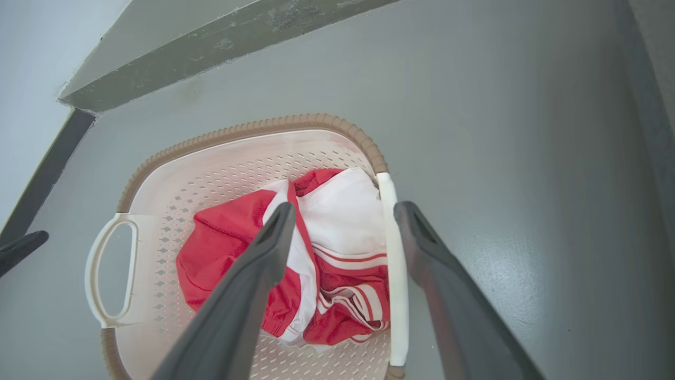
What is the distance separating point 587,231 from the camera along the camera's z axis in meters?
0.23

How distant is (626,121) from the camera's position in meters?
0.23

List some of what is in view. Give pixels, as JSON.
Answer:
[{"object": "raised step", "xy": [210, 48]}, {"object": "wall", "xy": [42, 48]}]

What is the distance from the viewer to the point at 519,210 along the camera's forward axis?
251 millimetres

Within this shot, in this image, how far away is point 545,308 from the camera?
0.754ft

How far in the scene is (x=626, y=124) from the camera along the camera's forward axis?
0.767 ft

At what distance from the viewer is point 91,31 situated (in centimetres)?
57.8

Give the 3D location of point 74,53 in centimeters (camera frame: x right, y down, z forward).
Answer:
(-64.6, -32.4, 58.2)

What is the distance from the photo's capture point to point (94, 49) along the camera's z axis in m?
0.60

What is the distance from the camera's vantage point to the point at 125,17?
58.1 cm

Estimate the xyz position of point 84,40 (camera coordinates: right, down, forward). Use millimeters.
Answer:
(-618, -353, 579)
